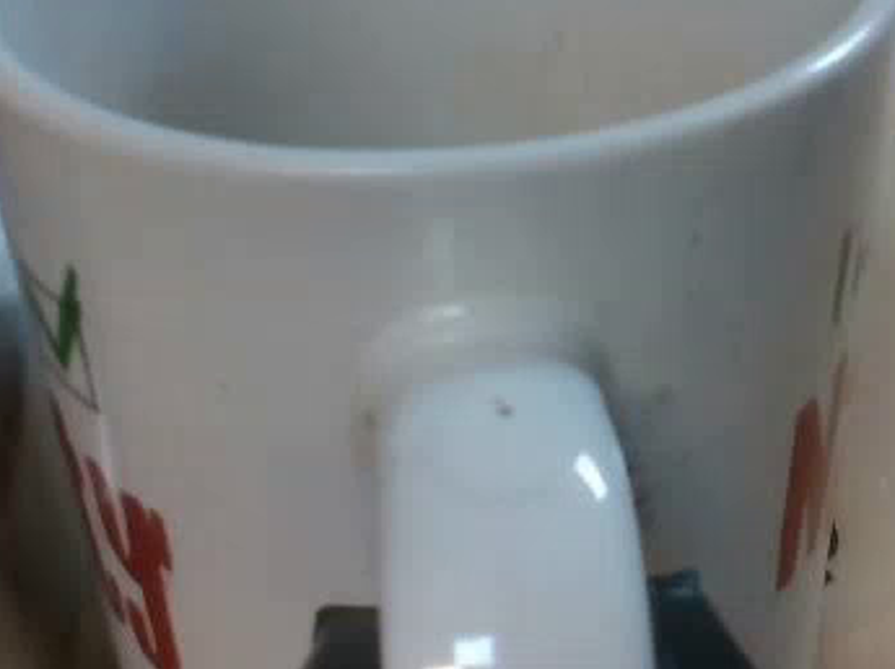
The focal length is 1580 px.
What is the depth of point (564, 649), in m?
0.095
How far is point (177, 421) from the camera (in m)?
0.133
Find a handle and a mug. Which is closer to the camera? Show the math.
Handle: pixel (517, 641), depth ≈ 9.5 cm
Mug: pixel (460, 120), depth ≈ 18.0 cm
Depths: 9.5 < 18.0
Closer: handle
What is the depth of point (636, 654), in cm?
9.6
